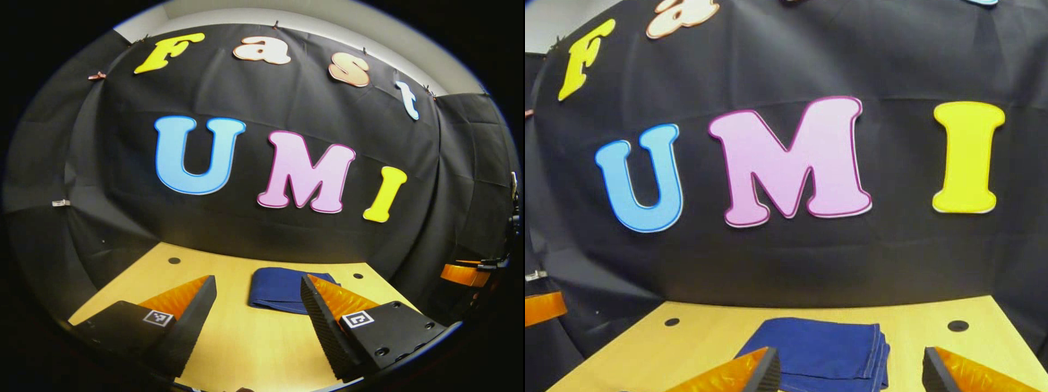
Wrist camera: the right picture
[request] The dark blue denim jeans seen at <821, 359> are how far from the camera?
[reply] Approximately 52 centimeters.
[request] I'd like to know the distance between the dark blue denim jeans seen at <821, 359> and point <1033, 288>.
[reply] Approximately 65 centimeters.
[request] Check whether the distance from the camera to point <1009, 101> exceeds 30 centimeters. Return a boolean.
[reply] True
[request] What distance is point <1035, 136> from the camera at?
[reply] Approximately 52 centimeters.
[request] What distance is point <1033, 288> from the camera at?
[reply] Approximately 55 centimeters.
